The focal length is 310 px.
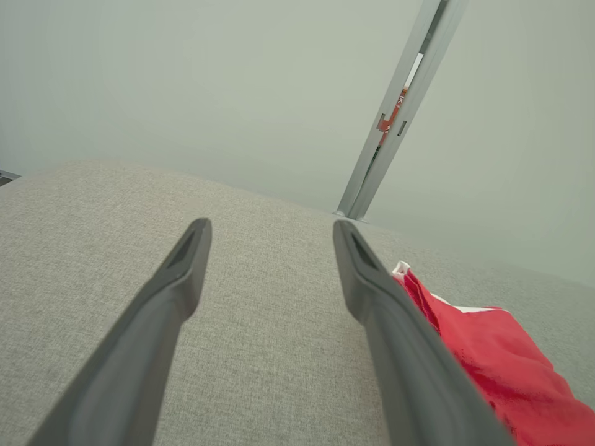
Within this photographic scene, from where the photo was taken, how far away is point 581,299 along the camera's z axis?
0.508 m

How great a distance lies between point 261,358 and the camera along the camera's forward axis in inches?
9.08

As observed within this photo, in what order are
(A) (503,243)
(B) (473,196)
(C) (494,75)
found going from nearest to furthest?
(C) (494,75)
(B) (473,196)
(A) (503,243)

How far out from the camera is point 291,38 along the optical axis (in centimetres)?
61.5

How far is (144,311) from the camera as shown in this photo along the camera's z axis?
66 mm

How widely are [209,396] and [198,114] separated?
25.37 inches

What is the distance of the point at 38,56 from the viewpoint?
616 millimetres

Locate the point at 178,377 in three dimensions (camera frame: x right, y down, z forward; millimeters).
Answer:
(-81, 105, 199)

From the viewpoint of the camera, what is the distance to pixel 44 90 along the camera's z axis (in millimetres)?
655

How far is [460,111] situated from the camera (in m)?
0.697

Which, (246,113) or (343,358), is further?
(246,113)

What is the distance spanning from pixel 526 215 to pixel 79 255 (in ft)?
3.170

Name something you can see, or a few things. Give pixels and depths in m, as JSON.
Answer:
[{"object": "folded garment", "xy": [504, 358], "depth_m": 0.225}]

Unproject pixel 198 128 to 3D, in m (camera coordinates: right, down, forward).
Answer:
(-0.241, -0.232, 0.708)

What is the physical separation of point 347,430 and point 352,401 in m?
0.021

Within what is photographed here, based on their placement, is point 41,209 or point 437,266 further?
point 437,266

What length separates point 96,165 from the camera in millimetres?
413
